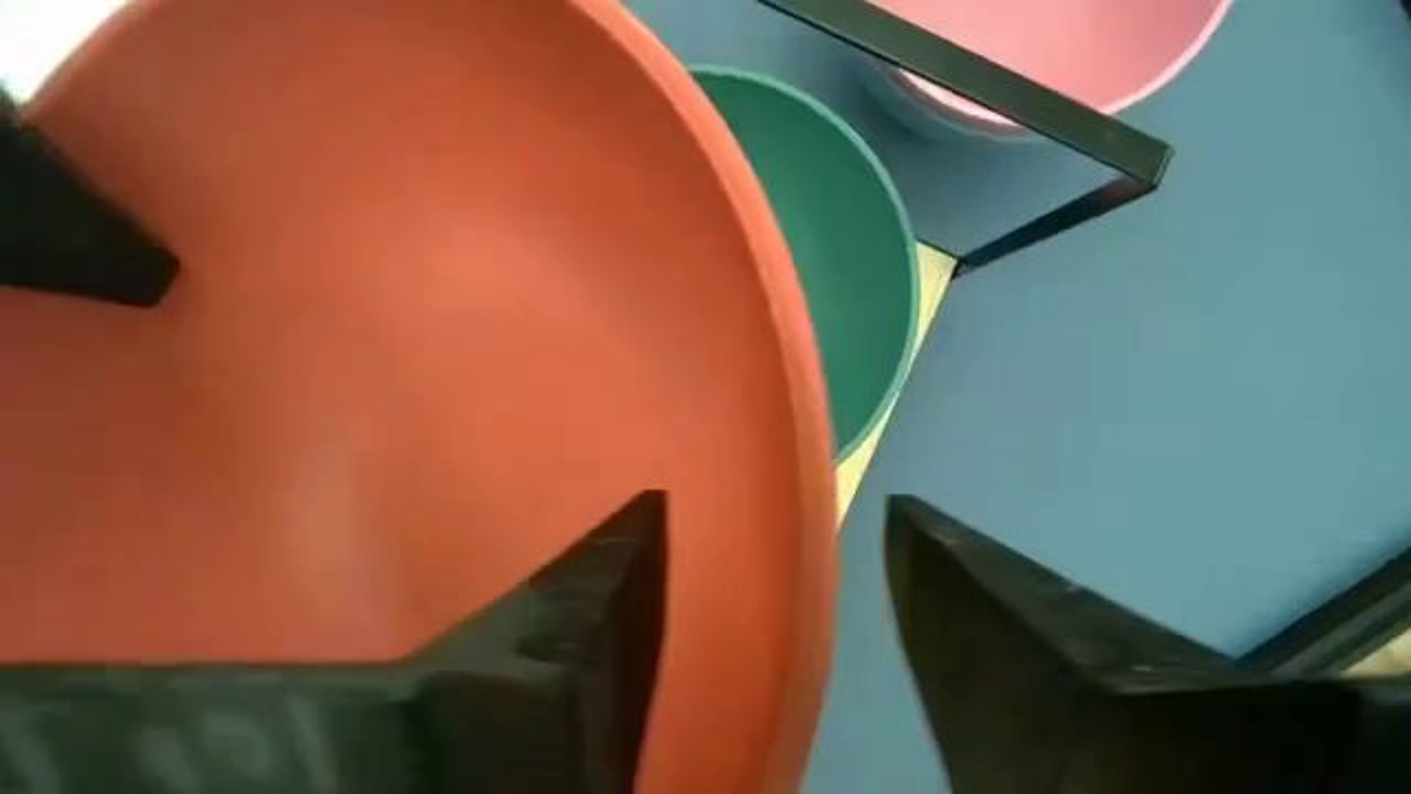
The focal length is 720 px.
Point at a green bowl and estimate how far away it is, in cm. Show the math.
Location: (830, 188)
Endpoints: (776, 82), (894, 396)
Span in the image = √((894 − 776)² + (396 − 82)²) = 335 px
True span ≈ 10.4 cm
Distance = focal length × true span ÷ span in the image = 720 × 10.4 ÷ 335 = 22.4 cm
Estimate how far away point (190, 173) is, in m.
0.130
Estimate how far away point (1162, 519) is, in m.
0.345
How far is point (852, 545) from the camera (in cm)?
34.1
